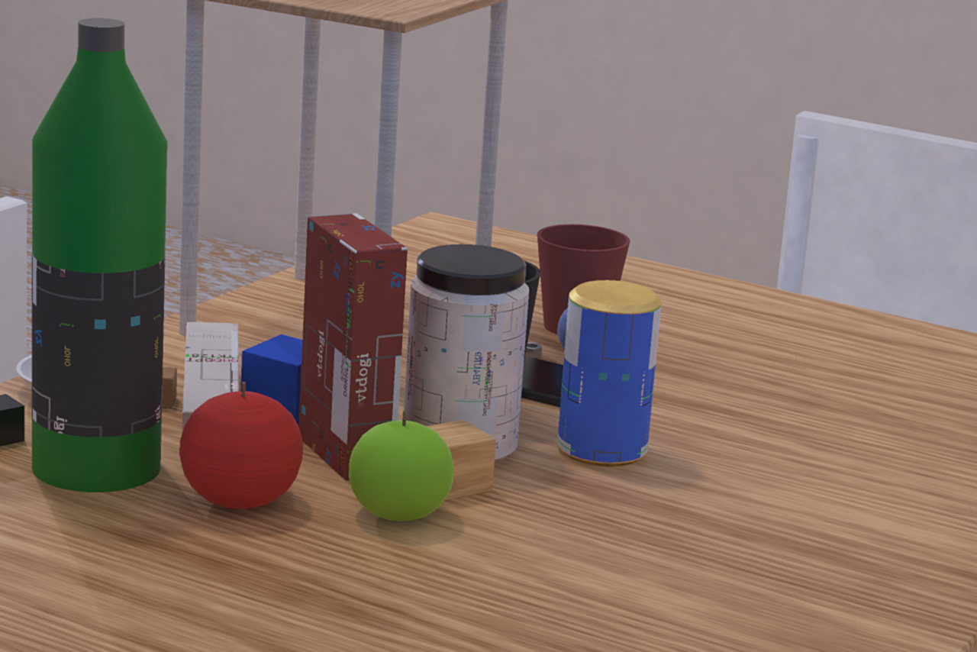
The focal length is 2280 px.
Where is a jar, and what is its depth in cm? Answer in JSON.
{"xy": [468, 340], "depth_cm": 158.6}
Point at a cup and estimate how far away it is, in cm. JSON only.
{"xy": [575, 263], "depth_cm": 187.6}
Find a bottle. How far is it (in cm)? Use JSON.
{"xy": [98, 275], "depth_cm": 148.7}
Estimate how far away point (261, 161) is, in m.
5.194
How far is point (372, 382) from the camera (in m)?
1.567
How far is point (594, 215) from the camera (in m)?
4.784
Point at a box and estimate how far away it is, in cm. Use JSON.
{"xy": [349, 334], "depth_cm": 155.2}
